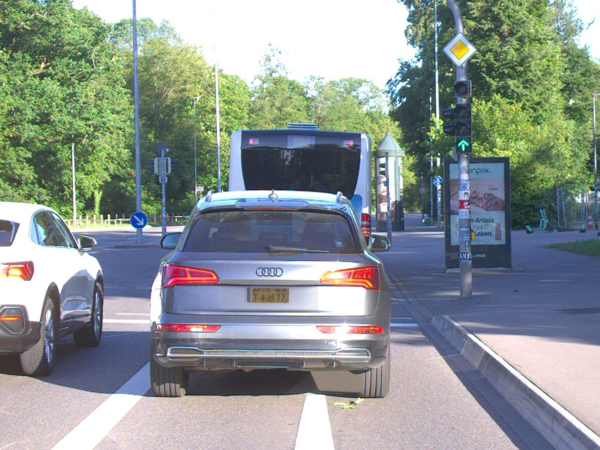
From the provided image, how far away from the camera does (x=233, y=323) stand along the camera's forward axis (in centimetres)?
1045

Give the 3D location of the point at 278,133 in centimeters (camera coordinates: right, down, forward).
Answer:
(-37, -154, 2484)

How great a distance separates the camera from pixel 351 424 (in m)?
10.2

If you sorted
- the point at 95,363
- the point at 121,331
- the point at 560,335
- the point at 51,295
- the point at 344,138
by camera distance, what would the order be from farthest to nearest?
the point at 344,138 > the point at 121,331 > the point at 560,335 > the point at 95,363 > the point at 51,295

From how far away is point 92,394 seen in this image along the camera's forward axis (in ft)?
38.6

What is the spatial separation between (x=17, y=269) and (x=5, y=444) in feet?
10.8

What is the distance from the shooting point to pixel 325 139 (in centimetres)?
2497

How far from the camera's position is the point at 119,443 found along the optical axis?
9.25m

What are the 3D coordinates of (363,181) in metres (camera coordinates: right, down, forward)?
(1.09, -0.74, 24.82)

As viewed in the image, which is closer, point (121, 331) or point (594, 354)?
point (594, 354)

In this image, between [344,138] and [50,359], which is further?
[344,138]

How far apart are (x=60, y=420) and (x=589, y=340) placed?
20.2ft

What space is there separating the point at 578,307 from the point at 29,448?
11651 millimetres

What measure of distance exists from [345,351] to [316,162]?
47.9ft

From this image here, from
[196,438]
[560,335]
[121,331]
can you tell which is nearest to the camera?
[196,438]

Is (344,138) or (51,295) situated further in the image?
(344,138)

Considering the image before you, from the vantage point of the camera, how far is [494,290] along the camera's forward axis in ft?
82.7

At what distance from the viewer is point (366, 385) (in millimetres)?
11041

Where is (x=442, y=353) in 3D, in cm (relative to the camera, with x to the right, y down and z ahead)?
(151, 135, 1531)

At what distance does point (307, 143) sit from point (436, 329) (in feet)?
24.6

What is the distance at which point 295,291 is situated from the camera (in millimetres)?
10424

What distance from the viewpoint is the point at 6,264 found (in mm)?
12247

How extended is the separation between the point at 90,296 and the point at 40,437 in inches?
197
